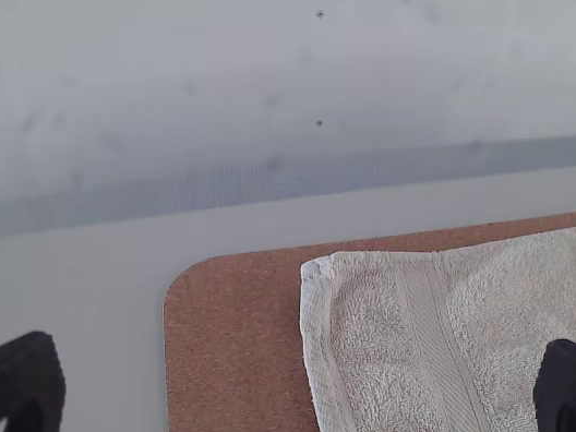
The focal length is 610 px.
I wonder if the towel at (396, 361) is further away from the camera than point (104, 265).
No
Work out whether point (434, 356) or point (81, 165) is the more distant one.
Point (81, 165)
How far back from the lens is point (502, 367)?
~31.5 cm
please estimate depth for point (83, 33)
~58.3 cm
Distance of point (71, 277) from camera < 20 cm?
No
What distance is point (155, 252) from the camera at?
~38.8 cm
